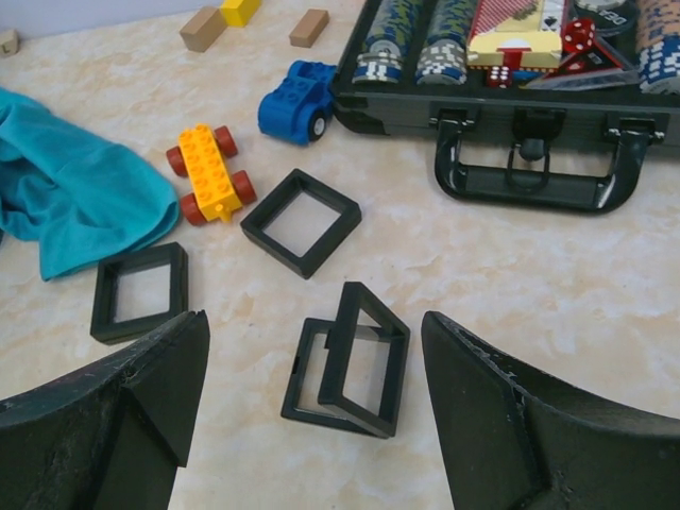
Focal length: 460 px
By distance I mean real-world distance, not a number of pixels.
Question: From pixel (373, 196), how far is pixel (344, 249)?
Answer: Just about 55 mm.

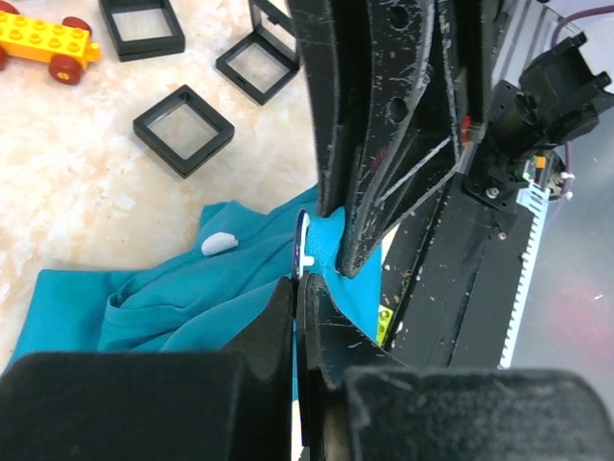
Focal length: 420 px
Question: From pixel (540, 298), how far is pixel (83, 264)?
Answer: Just about 476 mm.

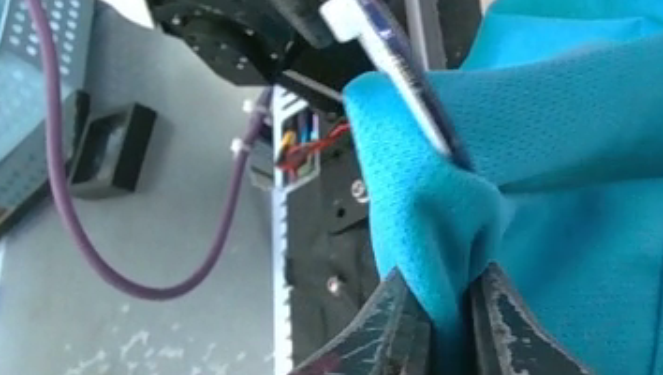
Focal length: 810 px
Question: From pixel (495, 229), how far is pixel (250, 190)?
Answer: Just about 431 mm.

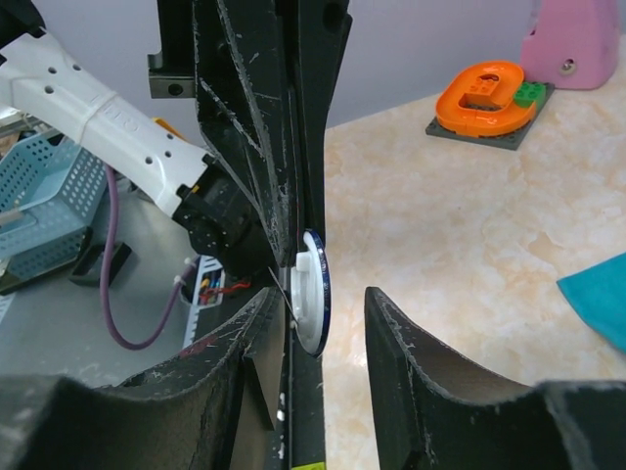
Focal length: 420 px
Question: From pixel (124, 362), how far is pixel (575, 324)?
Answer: Just about 490 mm.

